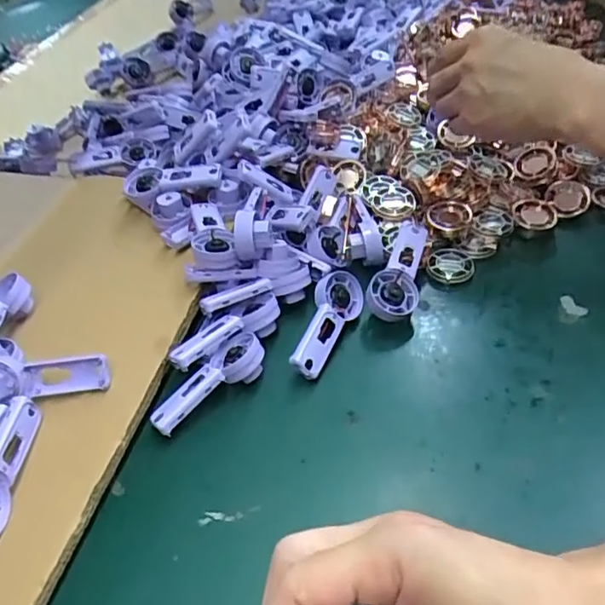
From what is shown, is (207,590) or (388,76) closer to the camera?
(207,590)

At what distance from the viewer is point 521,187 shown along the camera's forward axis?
544 mm

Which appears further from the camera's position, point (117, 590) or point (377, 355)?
point (377, 355)

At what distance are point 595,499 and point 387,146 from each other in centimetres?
37.7

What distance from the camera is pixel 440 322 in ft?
1.478

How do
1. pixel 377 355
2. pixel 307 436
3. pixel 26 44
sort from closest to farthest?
1. pixel 307 436
2. pixel 377 355
3. pixel 26 44

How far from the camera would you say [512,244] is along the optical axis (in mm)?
497

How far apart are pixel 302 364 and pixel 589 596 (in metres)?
0.238

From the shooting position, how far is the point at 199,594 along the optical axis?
0.318m

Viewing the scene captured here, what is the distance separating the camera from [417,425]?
38.5cm

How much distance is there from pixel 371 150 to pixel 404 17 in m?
0.290

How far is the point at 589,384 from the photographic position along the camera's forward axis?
1.304 feet

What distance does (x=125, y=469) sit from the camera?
0.372 metres

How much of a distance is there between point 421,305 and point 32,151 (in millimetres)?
505

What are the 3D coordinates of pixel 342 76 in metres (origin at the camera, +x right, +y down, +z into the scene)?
(0.046, -0.259, 0.642)

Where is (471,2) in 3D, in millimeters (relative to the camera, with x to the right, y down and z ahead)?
(215, -381, 714)

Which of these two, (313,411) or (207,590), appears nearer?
(207,590)

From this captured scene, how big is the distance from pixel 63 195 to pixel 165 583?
16.77 inches

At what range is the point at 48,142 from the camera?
67.7 centimetres

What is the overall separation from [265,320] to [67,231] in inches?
10.07

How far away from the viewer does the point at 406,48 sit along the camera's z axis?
2.335ft

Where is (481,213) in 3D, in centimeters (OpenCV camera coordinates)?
(16.2, -8.1, 50.9)

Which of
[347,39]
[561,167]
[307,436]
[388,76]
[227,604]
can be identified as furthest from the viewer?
[347,39]
